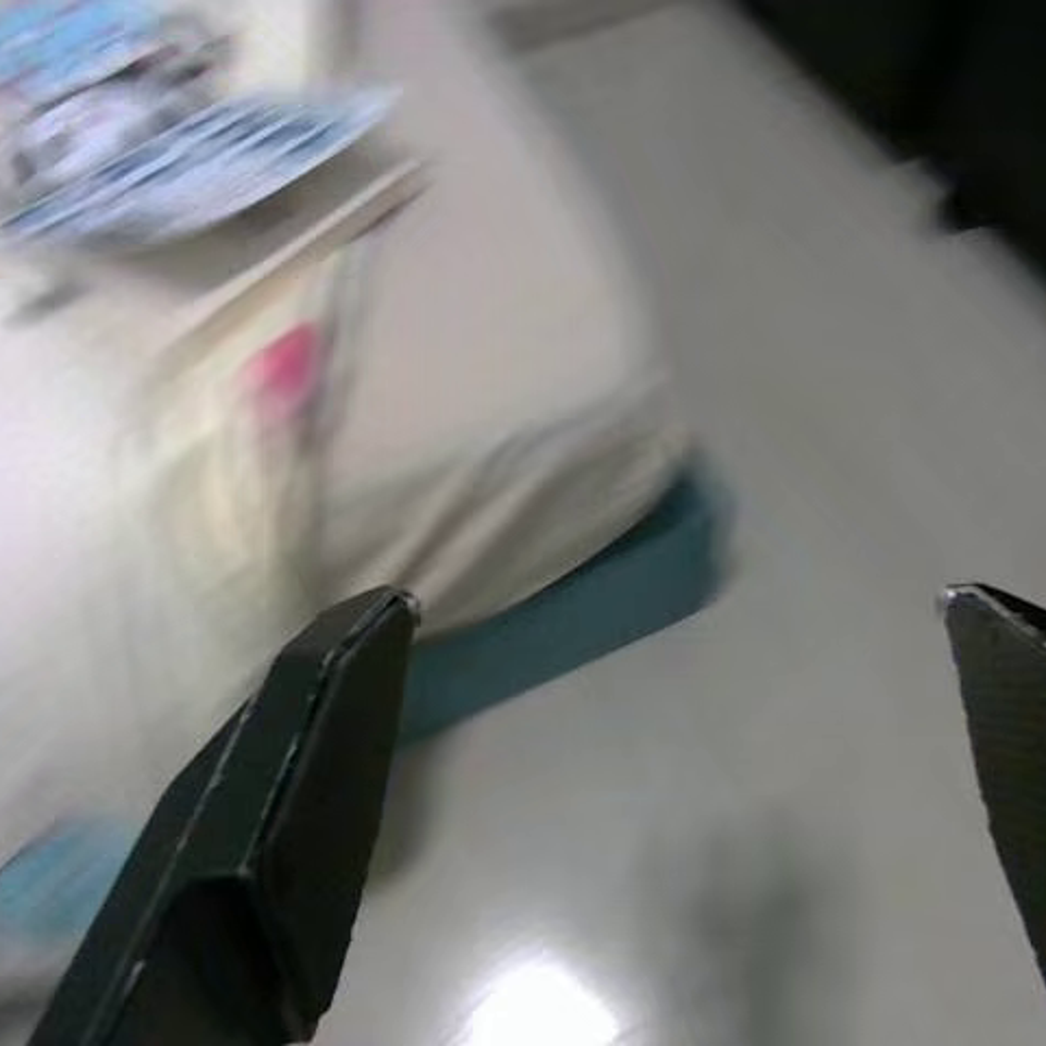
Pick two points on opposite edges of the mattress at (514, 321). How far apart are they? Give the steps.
Real span ≈ 16.9 cm
Opposite edges: (343, 309), (645, 331)
Span in pixels = √((645 - 343)² + (331 - 309)²) = 303 px
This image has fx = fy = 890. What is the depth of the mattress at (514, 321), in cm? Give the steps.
Depth = focal length × real span / span in pixels = 890 × 16.9 / 303 = 49.6 cm
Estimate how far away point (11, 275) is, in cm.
45.2
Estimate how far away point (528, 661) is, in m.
0.769
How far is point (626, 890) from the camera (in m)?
0.741
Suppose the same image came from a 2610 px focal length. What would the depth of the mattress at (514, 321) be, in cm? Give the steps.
Depth = focal length × real span / span in pixels = 2610 × 16.9 / 303 = 145.6 cm
